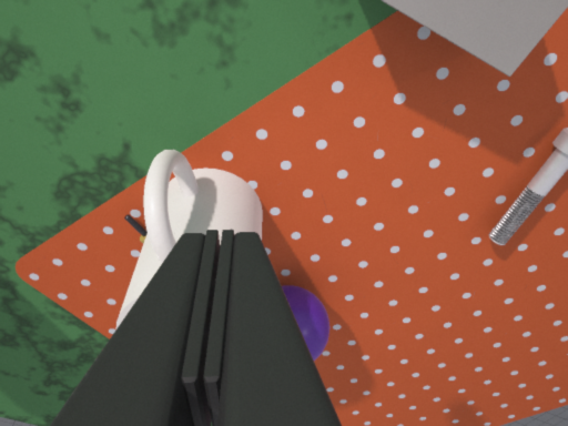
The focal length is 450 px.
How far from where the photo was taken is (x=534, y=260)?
318 millimetres

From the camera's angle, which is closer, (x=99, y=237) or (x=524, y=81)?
(x=524, y=81)

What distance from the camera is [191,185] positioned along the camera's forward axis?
242mm

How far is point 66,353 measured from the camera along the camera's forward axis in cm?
37.1

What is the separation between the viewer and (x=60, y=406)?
0.42 meters

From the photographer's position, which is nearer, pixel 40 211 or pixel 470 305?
pixel 40 211

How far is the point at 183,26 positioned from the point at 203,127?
0.177 feet

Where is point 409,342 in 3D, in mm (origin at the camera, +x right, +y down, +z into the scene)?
(104, 107, 372)

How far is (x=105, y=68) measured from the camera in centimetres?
23.0

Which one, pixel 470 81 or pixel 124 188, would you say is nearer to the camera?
pixel 470 81

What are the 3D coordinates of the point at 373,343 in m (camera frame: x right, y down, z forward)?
(0.074, 0.108, 0.372)

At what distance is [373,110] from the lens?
9.72 inches

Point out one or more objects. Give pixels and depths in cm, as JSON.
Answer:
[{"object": "bolt", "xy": [534, 191], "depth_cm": 26.6}]

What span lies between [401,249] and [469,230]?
0.152 feet

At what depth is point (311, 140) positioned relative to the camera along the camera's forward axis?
257 millimetres

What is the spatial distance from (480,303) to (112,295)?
277 mm

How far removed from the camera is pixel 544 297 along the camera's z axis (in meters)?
0.34

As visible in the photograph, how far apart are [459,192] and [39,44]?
9.79 inches
